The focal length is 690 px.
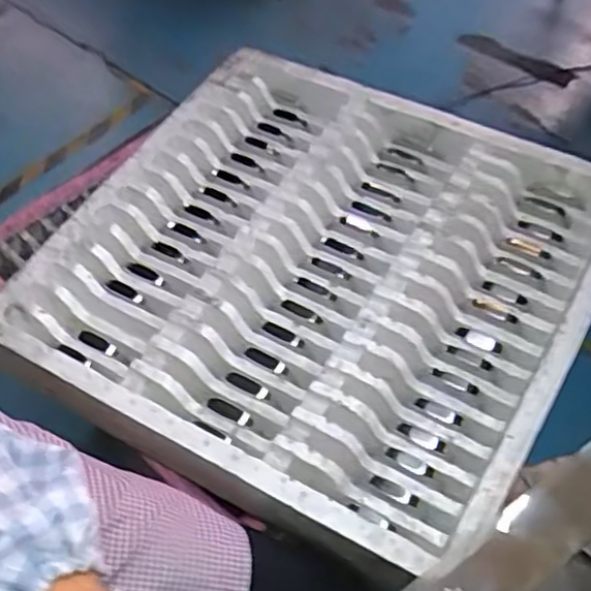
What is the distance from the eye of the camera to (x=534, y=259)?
0.837 metres

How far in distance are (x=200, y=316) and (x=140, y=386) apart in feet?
0.331

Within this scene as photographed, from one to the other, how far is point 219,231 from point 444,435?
14.12 inches

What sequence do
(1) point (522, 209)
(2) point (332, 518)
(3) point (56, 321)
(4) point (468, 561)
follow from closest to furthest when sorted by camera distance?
(4) point (468, 561) → (2) point (332, 518) → (3) point (56, 321) → (1) point (522, 209)

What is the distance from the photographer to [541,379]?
2.263 feet

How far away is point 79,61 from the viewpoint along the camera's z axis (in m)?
2.258

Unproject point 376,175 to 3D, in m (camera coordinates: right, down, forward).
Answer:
(0.097, -0.142, 0.917)

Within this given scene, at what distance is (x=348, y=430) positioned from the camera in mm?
648

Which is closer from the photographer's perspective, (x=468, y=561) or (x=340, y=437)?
(x=468, y=561)

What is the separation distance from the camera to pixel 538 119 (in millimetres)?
2146

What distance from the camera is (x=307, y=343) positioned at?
74.3 cm

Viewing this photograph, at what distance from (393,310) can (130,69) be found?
166.8cm

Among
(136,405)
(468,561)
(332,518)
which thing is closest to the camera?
(468,561)

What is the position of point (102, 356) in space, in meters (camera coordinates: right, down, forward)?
(-0.206, 0.065, 0.720)

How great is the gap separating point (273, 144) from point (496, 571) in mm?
665

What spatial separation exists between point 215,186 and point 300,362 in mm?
277

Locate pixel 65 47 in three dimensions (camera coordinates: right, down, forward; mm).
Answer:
(-739, -773, 2326)

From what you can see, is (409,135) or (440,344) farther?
(409,135)

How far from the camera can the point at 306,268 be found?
2.646 ft

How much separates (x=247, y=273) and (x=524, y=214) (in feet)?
1.164

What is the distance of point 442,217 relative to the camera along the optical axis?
0.827 m

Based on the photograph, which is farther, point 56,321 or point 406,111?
point 406,111

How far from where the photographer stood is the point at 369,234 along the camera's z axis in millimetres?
852
